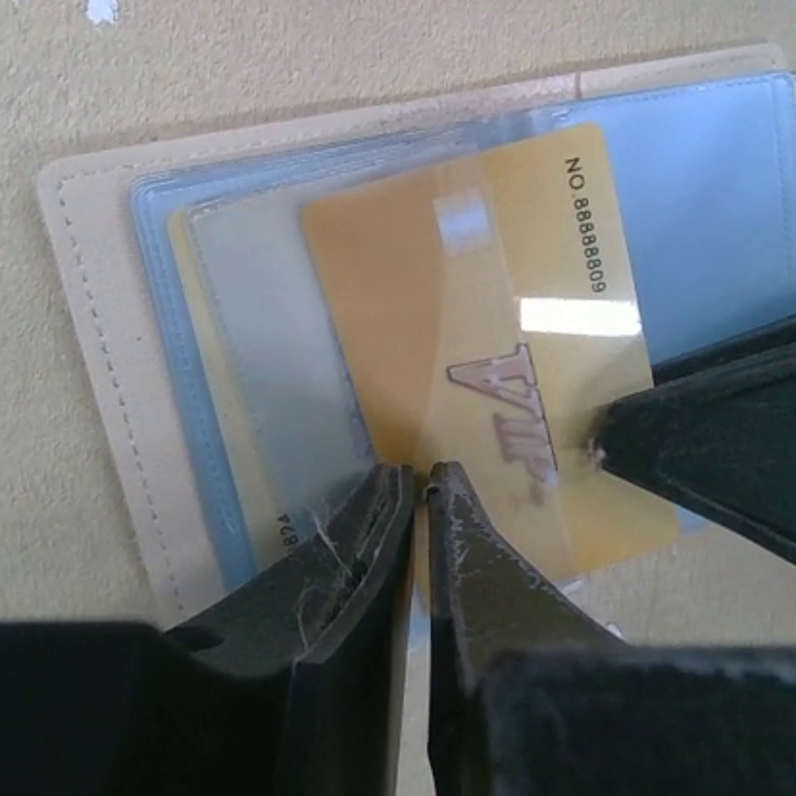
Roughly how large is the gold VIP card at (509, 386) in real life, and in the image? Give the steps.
Actual span ≈ 8.1 cm
Edge pixels: (447, 162), (562, 577)
Apparent span = sqrt((562 - 447)^2 + (577 - 162)^2) = 431 px
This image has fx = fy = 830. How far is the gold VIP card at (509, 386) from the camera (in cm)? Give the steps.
Distance = focal length * actual span / apparent span = 830 * 8.1 / 431 = 15.6 cm
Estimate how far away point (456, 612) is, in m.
0.080
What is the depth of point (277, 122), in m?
0.144
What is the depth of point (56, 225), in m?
0.131
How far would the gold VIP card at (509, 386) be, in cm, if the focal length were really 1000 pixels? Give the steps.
Distance = focal length * actual span / apparent span = 1000 * 8.1 / 431 = 18.8 cm
